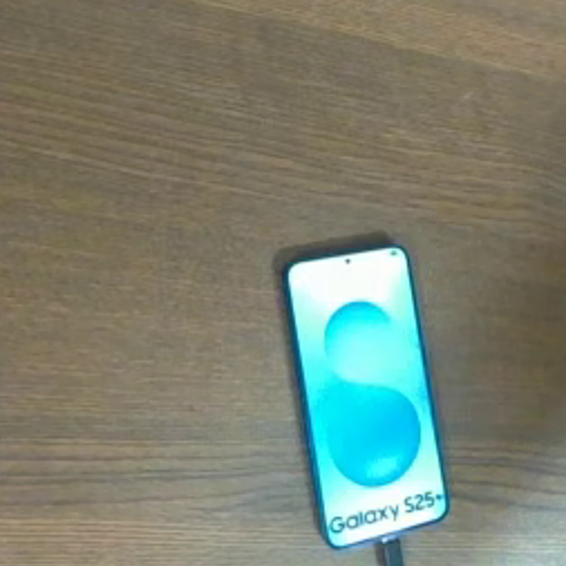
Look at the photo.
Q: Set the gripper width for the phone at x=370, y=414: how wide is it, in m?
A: 0.075 metres
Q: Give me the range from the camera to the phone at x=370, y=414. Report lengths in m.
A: 0.404 metres
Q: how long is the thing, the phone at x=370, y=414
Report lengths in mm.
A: 156 millimetres
